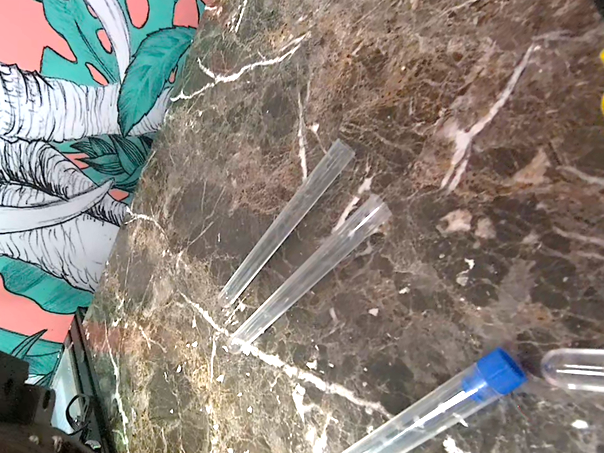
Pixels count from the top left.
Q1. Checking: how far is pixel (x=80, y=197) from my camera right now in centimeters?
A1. Around 61.0 cm.

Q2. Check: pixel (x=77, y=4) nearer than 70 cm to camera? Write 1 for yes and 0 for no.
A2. 1

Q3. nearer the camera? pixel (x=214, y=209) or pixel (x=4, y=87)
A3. Pixel (x=214, y=209) is closer to the camera.

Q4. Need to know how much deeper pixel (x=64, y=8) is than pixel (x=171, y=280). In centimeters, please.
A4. It's 10.8 cm deeper.

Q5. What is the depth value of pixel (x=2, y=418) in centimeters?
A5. Close to 13.4 cm.

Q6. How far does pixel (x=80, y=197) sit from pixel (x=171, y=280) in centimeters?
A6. Estimated: 28.3 cm.

